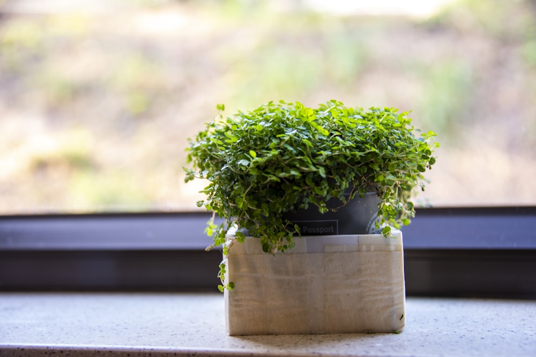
[INFO] the black plastic pot near (340,218) z distance from camera: 49.7 cm
[INFO] the white paper wrapper near (317,285) distance from viewpoint: 48.9 cm
[INFO] camera depth of the green plant near (305,166): 46.5 cm
[INFO] distance from the white paper wrapper near (317,285) to the green plant near (305,166): 8.7 cm
